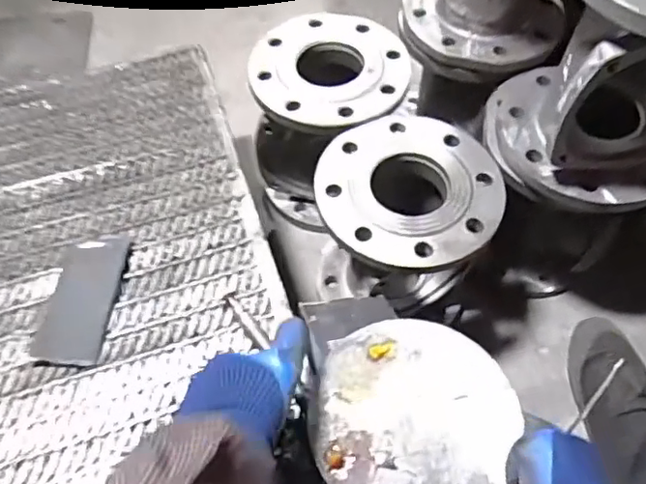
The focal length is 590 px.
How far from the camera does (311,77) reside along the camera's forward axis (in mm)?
698

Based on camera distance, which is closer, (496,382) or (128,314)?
(496,382)

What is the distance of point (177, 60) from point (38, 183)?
0.751 ft

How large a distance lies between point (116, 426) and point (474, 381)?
0.308 m

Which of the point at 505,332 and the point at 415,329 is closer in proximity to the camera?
the point at 415,329

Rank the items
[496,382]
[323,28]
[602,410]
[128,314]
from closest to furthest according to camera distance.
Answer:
[496,382] → [128,314] → [602,410] → [323,28]

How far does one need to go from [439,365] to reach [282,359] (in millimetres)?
147

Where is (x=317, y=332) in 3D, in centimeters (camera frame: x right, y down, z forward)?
(-0.5, 8.8, 56.8)

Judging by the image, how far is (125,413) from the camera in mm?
510

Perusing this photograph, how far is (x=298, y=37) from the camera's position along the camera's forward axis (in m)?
0.728

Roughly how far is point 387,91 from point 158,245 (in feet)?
1.032

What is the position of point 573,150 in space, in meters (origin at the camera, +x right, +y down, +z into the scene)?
(0.240, -0.088, 0.563)

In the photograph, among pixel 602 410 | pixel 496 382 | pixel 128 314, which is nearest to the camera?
pixel 496 382

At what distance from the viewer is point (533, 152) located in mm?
617

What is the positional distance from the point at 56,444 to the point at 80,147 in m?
0.333

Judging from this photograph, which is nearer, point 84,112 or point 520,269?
point 84,112

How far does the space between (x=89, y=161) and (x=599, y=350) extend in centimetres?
63.6

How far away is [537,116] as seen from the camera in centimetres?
63.4

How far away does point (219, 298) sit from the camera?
1.875 ft

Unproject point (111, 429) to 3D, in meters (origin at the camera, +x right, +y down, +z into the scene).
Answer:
(-0.182, 0.162, 0.503)

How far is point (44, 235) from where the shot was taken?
60.5 cm

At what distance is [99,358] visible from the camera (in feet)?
1.749

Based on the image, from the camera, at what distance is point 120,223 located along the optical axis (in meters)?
0.615
